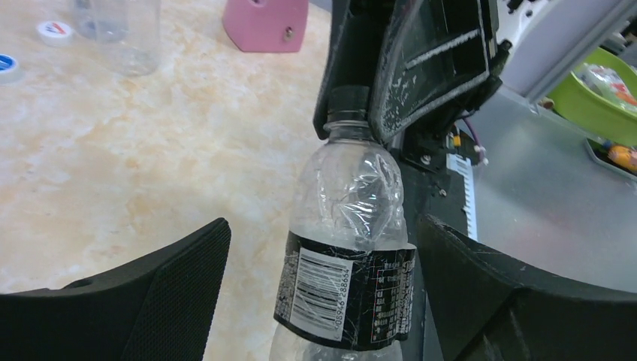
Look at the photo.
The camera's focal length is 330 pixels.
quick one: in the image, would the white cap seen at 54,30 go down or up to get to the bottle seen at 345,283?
down
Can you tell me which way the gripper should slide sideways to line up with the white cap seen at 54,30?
left
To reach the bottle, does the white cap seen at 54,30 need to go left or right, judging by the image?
right
